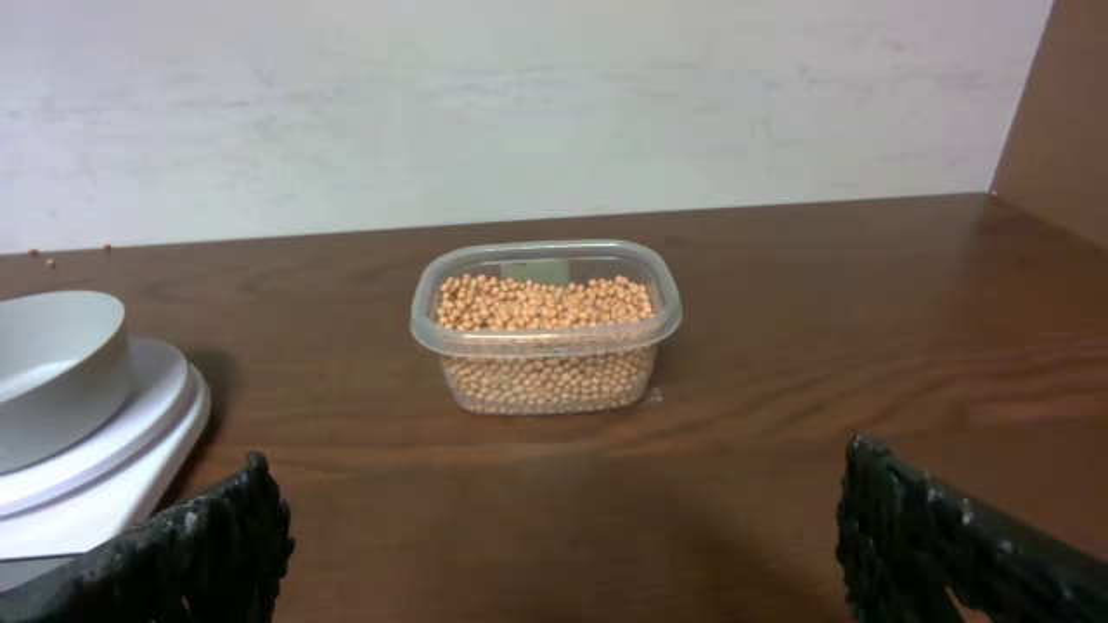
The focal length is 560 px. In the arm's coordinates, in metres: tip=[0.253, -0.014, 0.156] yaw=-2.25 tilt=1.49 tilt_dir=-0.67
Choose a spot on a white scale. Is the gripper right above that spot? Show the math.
White scale: at (90, 490)
Going straight down, the gripper lands: below the picture
Gap right in the picture ≈ -0.240 m
Gap up in the picture ≈ 0.132 m
Picture right, in the arm's axes = (cos(yaw), sin(yaw)) = (cos(-2.25), sin(-2.25)) = (-0.628, -0.778)
Picture up, in the arm's axes = (-sin(yaw), cos(yaw)) = (0.778, -0.628)
Move = gap right × picture right + gap up × picture up = -0.240 × (-0.628, -0.778) + 0.132 × (0.778, -0.628) = (0.253, 0.104) m
New position = tip + move = (0.253, -0.014) + (0.253, 0.104) = (0.506, 0.090) m
Length of the move = √(0.253² + 0.104²) = 0.274 m
Lined up (within 0.02 m)? 0.274 ≥ 0.02, so no
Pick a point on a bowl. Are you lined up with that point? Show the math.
Bowl: at (66, 381)
Going straight down, the gripper lands: below the picture
Gap right in the picture ≈ -0.237 m
Gap up in the picture ≈ 0.148 m
Picture right, in the arm's axes = (cos(yaw), sin(yaw)) = (cos(-2.25), sin(-2.25)) = (-0.628, -0.778)
Picture up, in the arm's axes = (-sin(yaw), cos(yaw)) = (0.778, -0.628)
Move = gap right × picture right + gap up × picture up = -0.237 × (-0.628, -0.778) + 0.148 × (0.778, -0.628) = (0.264, 0.091) m
New position = tip + move = (0.253, -0.014) + (0.264, 0.091) = (0.517, 0.077) m
Length of the move = √(0.264² + 0.091²) = 0.279 m
Lined up (within 0.02 m)? 0.279 ≥ 0.02, so no
